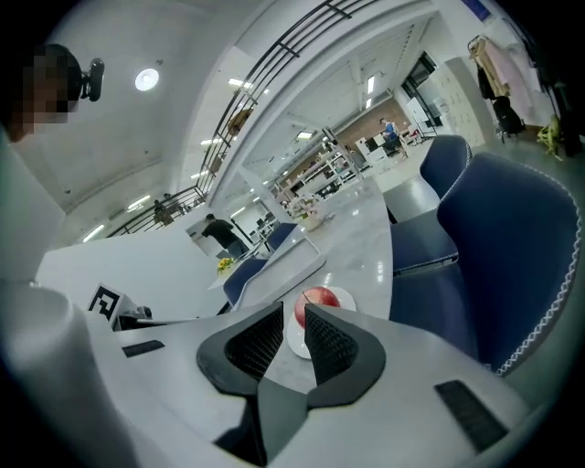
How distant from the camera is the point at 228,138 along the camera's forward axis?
329.8 centimetres

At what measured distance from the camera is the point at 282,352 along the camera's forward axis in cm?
23.1

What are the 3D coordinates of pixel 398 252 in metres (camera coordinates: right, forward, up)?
(0.523, 0.588, -0.075)

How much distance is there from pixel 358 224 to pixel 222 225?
2782 mm

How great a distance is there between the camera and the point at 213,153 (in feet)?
11.358

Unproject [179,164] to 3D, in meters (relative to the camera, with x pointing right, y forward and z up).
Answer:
(-4.610, 4.284, 2.947)

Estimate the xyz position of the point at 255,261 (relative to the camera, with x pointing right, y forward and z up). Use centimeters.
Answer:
(-25.4, 89.9, -16.2)

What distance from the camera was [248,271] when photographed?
0.830 m

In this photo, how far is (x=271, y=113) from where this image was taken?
2073 mm

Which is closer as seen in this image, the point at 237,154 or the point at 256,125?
the point at 256,125

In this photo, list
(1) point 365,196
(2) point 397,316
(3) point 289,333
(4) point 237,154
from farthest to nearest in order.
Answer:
1. (4) point 237,154
2. (1) point 365,196
3. (2) point 397,316
4. (3) point 289,333

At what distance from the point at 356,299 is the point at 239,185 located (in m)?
5.231

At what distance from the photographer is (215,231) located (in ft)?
8.488

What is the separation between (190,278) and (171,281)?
399 mm

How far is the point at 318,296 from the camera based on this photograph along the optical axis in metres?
0.211

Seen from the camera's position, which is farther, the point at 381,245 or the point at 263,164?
the point at 263,164

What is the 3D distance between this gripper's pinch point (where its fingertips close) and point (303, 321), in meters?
0.128

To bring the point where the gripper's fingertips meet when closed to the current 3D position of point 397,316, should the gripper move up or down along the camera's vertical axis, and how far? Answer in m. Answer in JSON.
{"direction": "down", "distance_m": 0.226}

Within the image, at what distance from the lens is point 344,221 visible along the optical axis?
0.560 metres

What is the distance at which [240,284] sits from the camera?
2.462ft

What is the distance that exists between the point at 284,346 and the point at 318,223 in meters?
0.583

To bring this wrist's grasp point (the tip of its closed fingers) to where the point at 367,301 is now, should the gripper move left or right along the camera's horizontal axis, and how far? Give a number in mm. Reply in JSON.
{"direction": "right", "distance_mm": 139}

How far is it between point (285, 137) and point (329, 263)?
4.690m

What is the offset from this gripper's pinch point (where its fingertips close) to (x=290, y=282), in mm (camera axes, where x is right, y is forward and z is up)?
(-3, 289, -80)

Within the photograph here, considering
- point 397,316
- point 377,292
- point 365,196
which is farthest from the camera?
point 365,196

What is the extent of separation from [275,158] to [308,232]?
250.7 centimetres

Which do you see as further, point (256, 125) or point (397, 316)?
point (256, 125)
